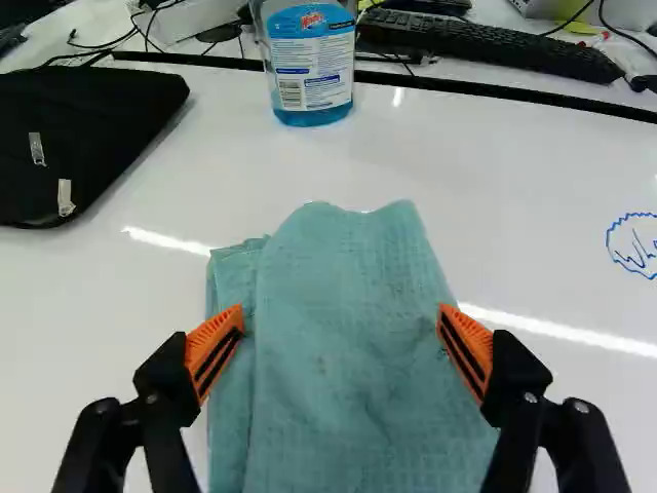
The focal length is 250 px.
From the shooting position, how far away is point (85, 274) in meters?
0.211

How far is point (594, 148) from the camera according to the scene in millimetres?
308

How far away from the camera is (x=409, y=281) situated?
194 millimetres

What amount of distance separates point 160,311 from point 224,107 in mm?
305

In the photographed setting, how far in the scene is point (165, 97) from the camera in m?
0.316

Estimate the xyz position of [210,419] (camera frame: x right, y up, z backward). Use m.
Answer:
(-0.076, -0.098, -0.146)

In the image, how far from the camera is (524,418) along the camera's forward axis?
0.313 ft

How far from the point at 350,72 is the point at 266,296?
287 mm

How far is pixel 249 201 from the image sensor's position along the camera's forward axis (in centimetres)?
25.9

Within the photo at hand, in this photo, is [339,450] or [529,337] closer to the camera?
[339,450]

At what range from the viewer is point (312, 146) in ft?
1.010

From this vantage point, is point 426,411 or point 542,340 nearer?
point 426,411

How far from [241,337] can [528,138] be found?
407mm

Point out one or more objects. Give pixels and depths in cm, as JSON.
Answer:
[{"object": "black case", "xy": [76, 140], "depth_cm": 24.8}, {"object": "folded green towel", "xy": [344, 358], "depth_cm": 16.4}, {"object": "keyboard", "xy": [494, 38], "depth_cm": 39.7}]

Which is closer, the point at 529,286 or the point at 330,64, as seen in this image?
the point at 529,286

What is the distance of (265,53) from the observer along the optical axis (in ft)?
0.872

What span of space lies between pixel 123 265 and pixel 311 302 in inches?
6.94

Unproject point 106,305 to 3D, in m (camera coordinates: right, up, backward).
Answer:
(-0.190, -0.041, -0.197)
